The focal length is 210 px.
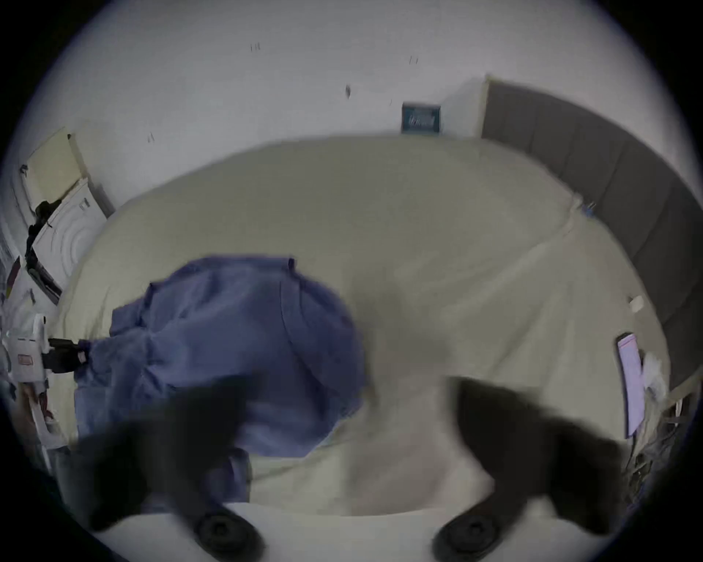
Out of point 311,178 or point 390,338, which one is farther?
point 311,178

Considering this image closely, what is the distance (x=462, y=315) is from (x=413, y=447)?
0.123 meters

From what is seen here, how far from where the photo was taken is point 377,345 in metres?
0.169

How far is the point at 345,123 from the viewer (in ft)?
2.334

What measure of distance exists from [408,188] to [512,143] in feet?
1.984

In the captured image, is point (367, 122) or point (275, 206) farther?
point (367, 122)

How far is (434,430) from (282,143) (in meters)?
0.948

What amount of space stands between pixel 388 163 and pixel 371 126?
0.504 metres

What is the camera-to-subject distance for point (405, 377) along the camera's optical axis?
0.150 m

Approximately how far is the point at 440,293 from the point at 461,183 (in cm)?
27.8

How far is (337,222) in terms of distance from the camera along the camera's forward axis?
27.7 centimetres

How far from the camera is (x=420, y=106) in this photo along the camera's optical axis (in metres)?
0.652

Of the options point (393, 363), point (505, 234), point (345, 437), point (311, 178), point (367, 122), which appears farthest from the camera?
point (367, 122)

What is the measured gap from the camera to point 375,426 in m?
0.129

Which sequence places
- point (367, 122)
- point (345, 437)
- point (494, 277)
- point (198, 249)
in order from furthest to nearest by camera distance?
point (367, 122) → point (198, 249) → point (494, 277) → point (345, 437)

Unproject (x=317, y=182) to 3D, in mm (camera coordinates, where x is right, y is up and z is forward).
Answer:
(-65, 192, 370)

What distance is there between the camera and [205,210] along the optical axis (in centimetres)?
35.8

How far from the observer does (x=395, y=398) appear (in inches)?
5.56

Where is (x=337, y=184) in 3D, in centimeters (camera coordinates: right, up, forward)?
(-2.6, 17.8, 35.6)

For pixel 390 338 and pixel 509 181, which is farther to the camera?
pixel 509 181

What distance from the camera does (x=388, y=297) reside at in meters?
0.197

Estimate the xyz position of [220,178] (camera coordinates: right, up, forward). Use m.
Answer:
(-0.389, 0.307, 0.492)

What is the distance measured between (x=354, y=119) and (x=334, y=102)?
0.115 meters
